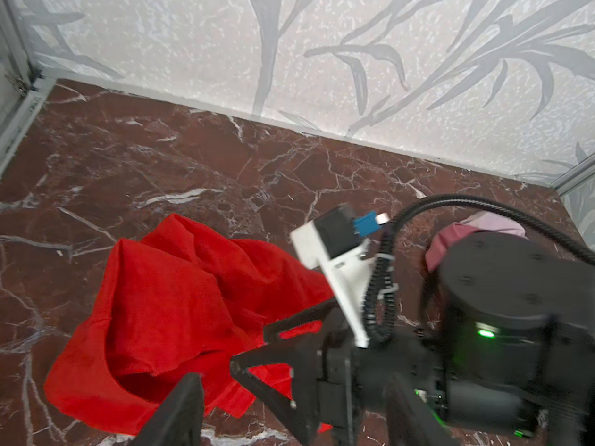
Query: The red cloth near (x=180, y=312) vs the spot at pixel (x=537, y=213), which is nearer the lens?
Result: red cloth near (x=180, y=312)
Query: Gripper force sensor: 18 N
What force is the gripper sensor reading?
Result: The gripper force sensor reads 18 N.
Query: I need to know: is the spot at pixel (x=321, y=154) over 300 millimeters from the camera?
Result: yep
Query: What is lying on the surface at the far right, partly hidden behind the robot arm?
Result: A pink cloth
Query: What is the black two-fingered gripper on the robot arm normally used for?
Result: Grasping and moving objects
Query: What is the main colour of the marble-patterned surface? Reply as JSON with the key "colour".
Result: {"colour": "brown"}
